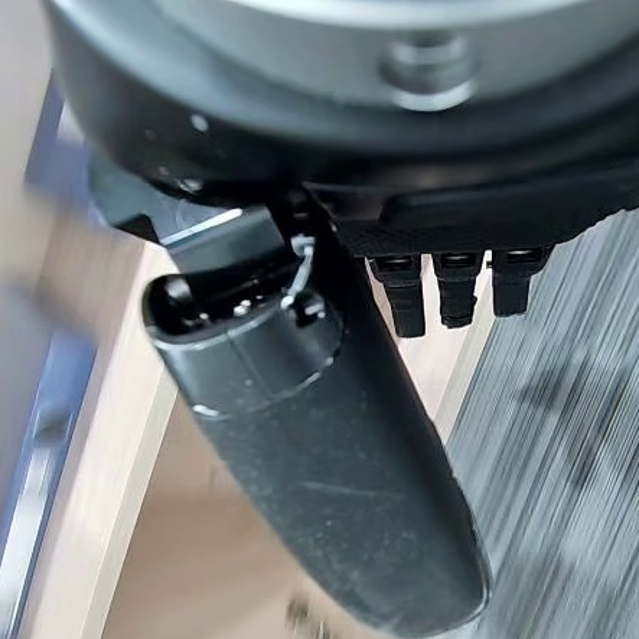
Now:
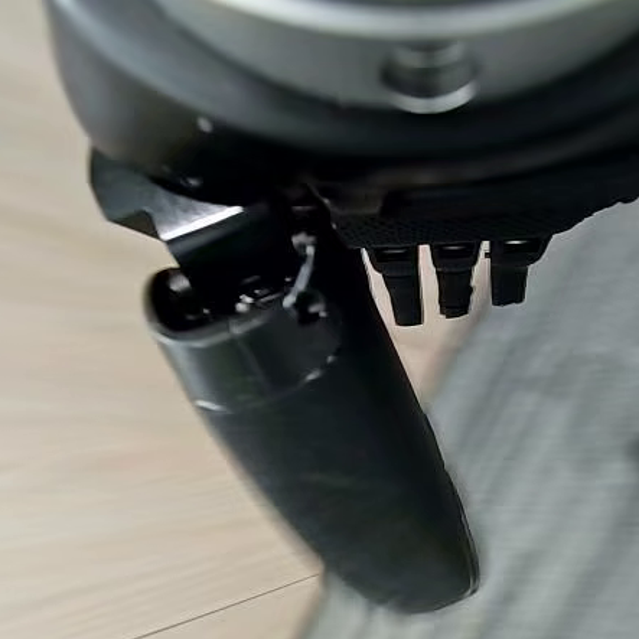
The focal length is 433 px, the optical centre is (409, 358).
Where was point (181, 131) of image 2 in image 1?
on the gripper
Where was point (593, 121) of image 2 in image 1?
on the gripper
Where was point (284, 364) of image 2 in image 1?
on the gripper
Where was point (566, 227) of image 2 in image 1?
on the gripper
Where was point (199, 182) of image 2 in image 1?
on the gripper
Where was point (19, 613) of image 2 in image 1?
out of view
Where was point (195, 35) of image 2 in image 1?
on the gripper
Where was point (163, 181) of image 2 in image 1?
on the gripper
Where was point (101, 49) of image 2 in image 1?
on the gripper
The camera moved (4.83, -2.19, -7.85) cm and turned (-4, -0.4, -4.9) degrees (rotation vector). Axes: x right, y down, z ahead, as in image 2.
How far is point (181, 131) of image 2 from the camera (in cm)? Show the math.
In image 1: it moves with the camera, so can't triangulate
Depth by eye ≈ 5.3 cm
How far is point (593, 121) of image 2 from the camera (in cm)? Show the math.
In image 1: it moves with the camera, so can't triangulate
Depth by eye ≈ 5.2 cm
